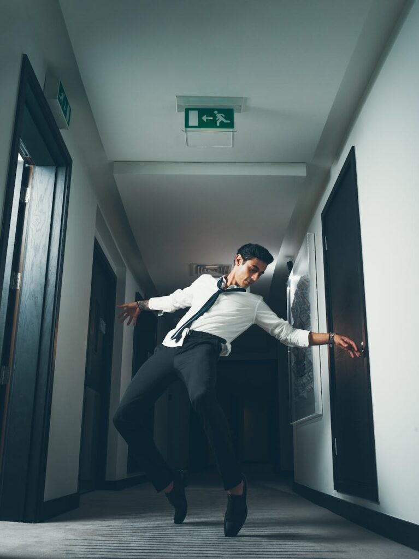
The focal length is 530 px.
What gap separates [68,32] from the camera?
8.32 ft

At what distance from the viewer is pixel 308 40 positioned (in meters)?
2.52

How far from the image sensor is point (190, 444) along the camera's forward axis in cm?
987

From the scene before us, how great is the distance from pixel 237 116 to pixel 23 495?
7.74 ft

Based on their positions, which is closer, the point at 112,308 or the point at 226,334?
the point at 226,334

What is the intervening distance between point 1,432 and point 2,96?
162 cm

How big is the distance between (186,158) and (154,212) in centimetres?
86

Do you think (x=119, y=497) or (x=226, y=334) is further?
(x=119, y=497)

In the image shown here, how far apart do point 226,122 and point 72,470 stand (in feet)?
7.57

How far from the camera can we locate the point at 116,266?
5.55 meters

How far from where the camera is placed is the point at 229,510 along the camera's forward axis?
218cm

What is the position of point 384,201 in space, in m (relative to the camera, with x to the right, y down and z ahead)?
(0.82, -0.37, 2.46)

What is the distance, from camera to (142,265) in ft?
19.5

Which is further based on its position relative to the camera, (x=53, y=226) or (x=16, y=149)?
(x=53, y=226)

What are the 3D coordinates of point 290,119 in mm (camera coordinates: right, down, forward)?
(485, -959, 3162)

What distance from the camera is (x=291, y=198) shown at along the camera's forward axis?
13.5 ft

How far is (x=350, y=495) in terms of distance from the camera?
116 inches

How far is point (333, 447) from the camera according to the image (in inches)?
134

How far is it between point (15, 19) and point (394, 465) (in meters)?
2.48

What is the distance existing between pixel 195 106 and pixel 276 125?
1.73 feet

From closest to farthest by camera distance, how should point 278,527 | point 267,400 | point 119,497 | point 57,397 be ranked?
point 278,527
point 57,397
point 119,497
point 267,400

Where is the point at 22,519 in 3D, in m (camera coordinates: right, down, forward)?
(-0.90, 1.16, 2.55)

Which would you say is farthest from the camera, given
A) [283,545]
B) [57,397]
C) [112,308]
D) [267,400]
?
[267,400]
